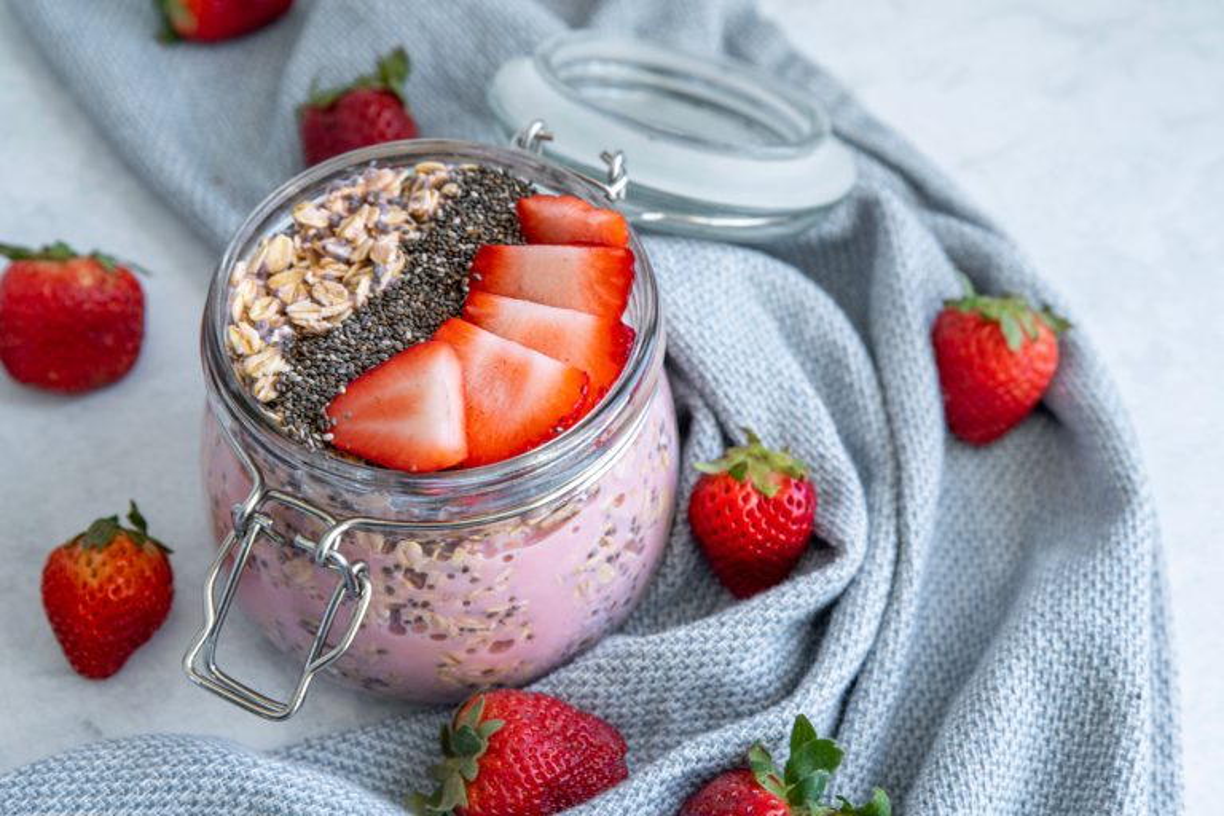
1. In terms of depth, which comes first from the camera: the clear glass lid or the glass jar located at (432,533)? Tell me briefly.
The nearer one is the glass jar.
2. What's the depth to the metal wire clasp located at (222,604) (inches)? Tell me briefly.
Somewhere near 18.4 in.
3. As seen in the photo, which lies farther from the camera: the layered dessert in jar located at (442,415) or the spot at pixel (805,309)? Tell me briefly.
That's the spot at pixel (805,309).
